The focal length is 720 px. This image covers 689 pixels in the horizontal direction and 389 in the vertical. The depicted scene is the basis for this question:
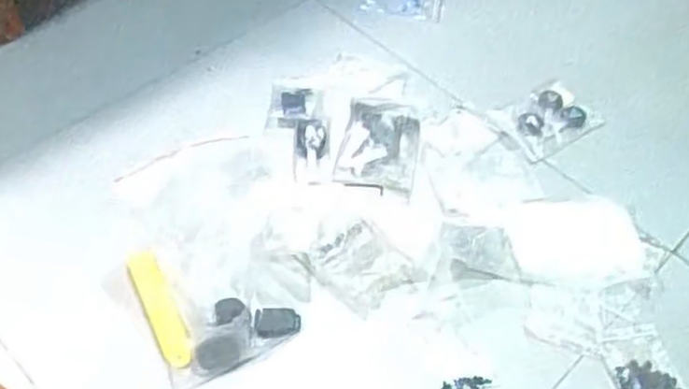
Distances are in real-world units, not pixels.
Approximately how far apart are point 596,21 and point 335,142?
486 millimetres

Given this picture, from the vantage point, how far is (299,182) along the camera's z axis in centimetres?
82.2

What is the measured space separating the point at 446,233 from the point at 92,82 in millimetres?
499

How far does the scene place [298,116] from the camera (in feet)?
2.836

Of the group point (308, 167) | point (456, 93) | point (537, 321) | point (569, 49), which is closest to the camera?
point (537, 321)

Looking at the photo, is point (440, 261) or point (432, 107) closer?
point (440, 261)

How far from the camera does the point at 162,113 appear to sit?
86.1 cm

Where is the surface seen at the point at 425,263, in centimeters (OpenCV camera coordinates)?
(8.3, 7.1, 74.4)

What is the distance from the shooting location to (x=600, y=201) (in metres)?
0.831

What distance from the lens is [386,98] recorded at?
2.969 ft

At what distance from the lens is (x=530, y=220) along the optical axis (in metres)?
0.797

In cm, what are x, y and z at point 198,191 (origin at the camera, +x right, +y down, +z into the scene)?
(-13.2, -0.3, 65.1)

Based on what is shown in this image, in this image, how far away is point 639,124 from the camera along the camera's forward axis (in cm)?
93.2

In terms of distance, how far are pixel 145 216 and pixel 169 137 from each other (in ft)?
0.811

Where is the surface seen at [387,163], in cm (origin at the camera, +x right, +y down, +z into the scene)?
(5.1, -3.6, 84.3)

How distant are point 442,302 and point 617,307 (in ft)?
0.603

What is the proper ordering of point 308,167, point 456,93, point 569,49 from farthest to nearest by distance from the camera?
point 569,49
point 456,93
point 308,167

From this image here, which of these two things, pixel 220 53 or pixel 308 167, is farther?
pixel 220 53

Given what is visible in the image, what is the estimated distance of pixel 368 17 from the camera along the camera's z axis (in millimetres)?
1009

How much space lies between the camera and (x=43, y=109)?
0.893 metres

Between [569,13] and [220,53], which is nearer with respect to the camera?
[220,53]

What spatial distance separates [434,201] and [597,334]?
8.61 inches

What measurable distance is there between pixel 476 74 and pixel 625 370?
437 millimetres
